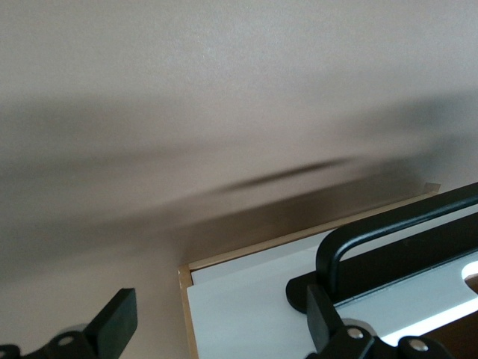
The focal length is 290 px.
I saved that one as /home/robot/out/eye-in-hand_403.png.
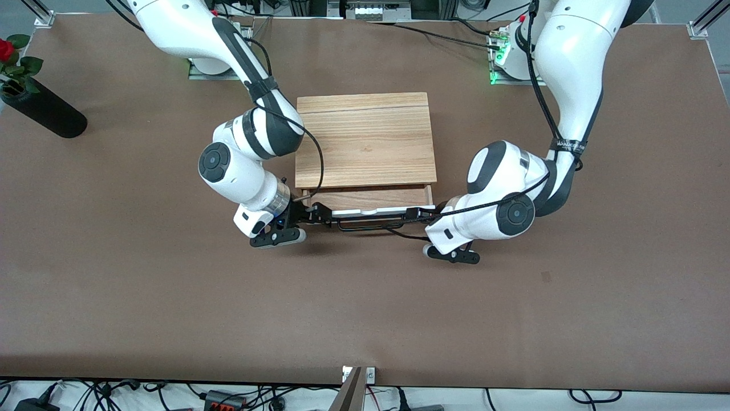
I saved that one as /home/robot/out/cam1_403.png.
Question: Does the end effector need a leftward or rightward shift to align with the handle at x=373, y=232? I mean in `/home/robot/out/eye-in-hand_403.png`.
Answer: right

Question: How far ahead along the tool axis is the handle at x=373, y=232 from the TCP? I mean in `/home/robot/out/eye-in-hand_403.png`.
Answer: 0.020 metres

